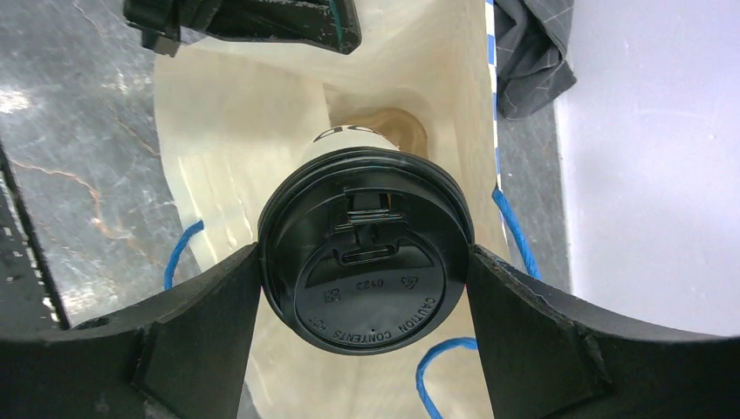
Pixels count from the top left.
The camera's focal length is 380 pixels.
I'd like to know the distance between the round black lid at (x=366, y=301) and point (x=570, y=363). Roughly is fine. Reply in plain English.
82mm
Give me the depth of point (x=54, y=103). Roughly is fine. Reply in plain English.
Depth: 318mm.
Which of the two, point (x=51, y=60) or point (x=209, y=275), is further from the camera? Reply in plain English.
point (x=51, y=60)
